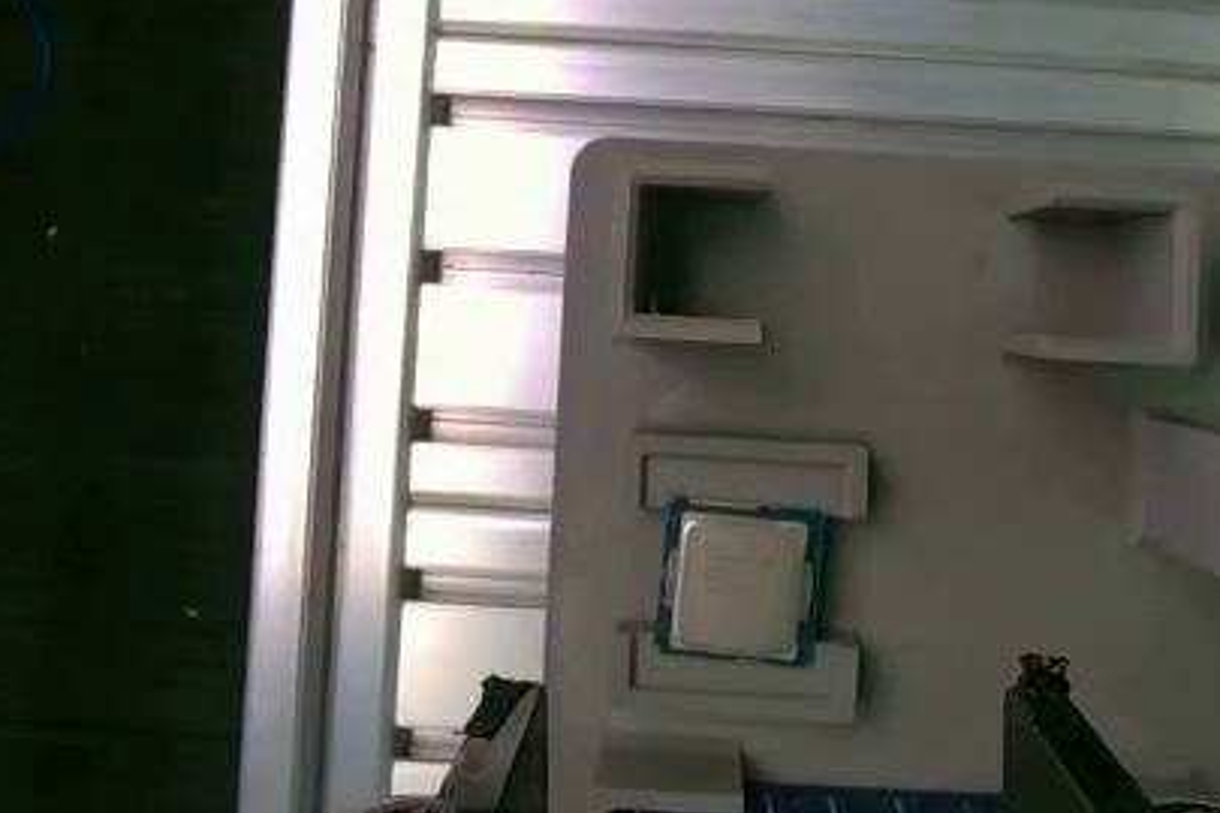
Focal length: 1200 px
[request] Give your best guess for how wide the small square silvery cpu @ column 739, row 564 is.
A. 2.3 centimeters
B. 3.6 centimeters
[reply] B
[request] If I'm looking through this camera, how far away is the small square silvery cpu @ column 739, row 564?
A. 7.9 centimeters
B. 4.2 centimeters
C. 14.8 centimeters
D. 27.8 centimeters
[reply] D
